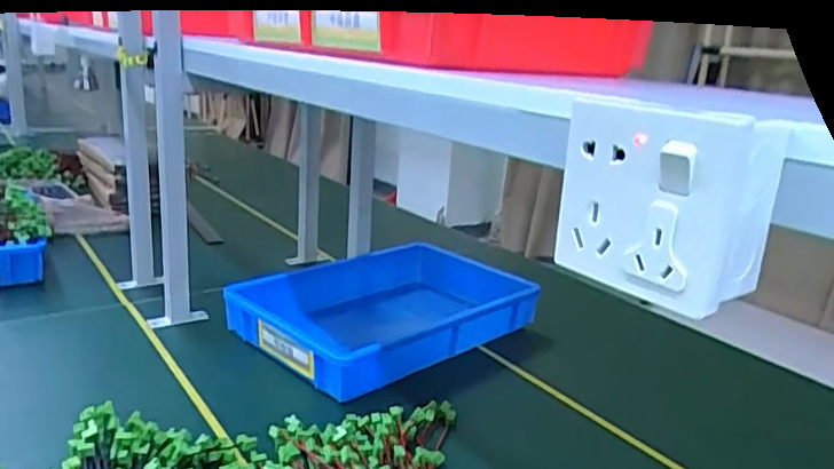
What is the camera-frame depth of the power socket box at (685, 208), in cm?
31.6
